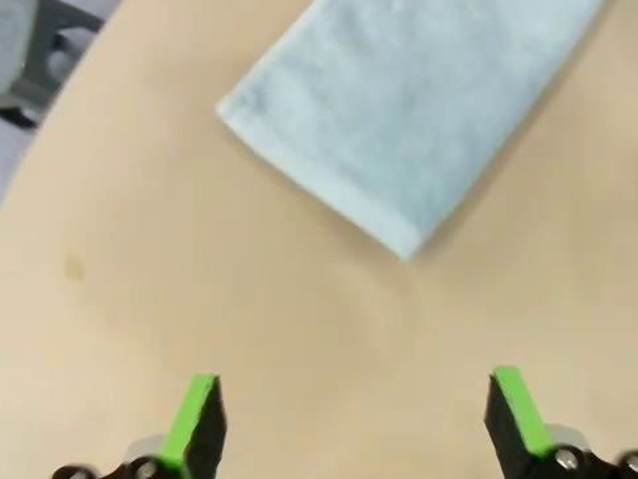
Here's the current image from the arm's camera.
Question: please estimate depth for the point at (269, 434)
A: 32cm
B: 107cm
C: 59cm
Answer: A

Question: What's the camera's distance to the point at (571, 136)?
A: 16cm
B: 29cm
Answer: B

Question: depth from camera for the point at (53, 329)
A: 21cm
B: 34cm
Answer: B

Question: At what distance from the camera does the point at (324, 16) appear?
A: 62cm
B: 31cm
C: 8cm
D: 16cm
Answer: B

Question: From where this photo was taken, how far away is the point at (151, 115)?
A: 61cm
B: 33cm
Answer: B

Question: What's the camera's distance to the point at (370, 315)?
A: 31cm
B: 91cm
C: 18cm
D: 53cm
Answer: A

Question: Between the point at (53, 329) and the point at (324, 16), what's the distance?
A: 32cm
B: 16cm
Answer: A

